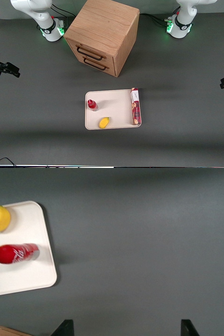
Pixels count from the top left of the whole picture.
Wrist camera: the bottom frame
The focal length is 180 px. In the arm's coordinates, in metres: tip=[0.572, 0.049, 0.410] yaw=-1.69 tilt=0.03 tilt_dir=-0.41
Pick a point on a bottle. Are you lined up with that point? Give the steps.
Bottle: at (12, 254)
Going straight down, the gripper lands at: (133, 263)
Gap right in the image ≈ -0.283 m
Gap up in the image ≈ 0.044 m
Image right, in the arm's axes = (cos(yaw), sin(yaw)) = (cos(-1.69), sin(-1.69)) = (-0.119, -0.993)
Image up, in the arm's axes = (-sin(yaw), cos(yaw)) = (0.993, -0.119)
Move = gap right × image right + gap up × image up = -0.283 × (-0.119, -0.993) + 0.044 × (0.993, -0.119) = (0.077, 0.276) m
Goal = tip + move = (0.572, 0.049) + (0.077, 0.276) = (0.649, 0.325) m
Distance to move = √(0.077² + 0.276²) = 0.287 m
Lined up (within 0.02 m)? 0.287 ≥ 0.02, so no
